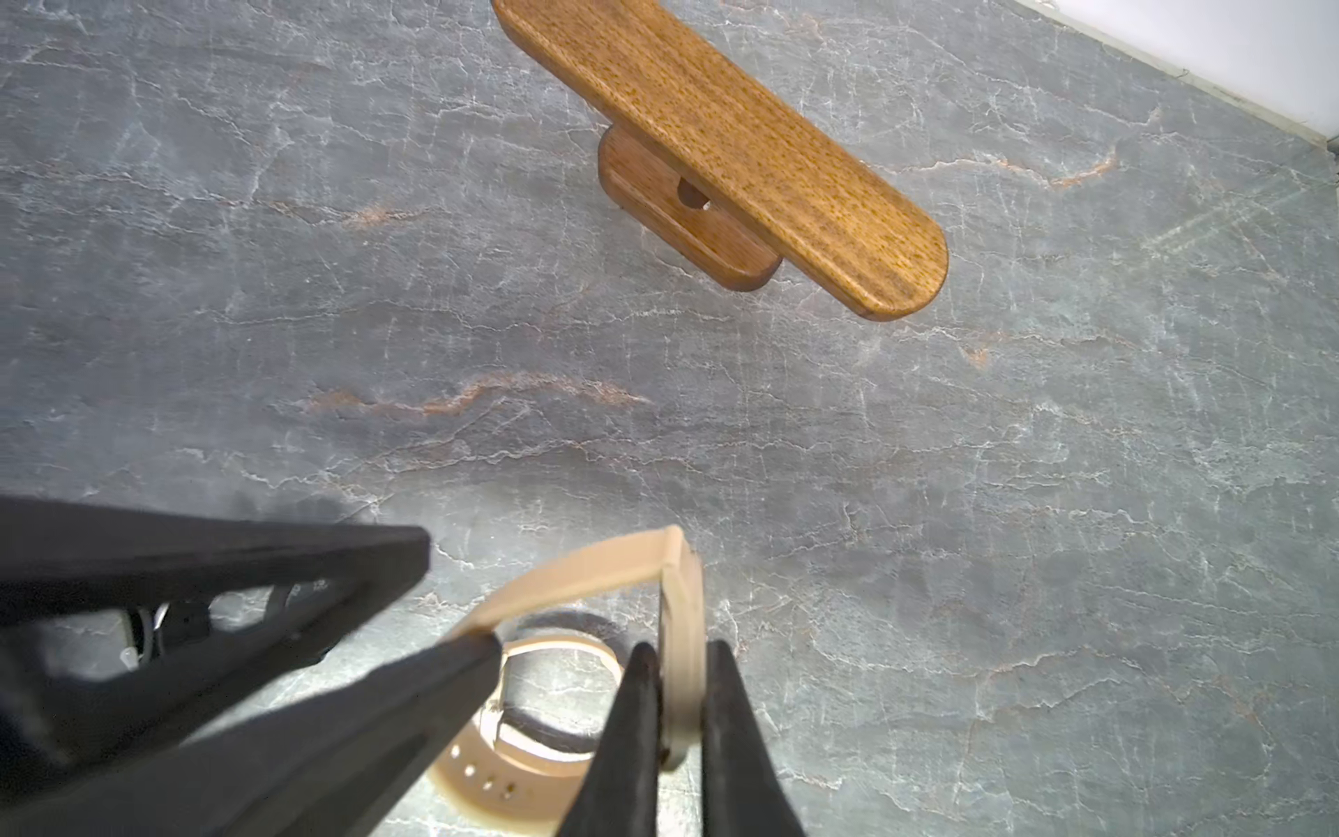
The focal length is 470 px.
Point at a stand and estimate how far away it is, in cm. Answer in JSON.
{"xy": [723, 137], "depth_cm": 21.6}
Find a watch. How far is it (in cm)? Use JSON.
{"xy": [681, 615], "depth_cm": 8.6}
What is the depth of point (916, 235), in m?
0.217
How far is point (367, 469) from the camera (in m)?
0.239
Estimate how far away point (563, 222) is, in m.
0.285
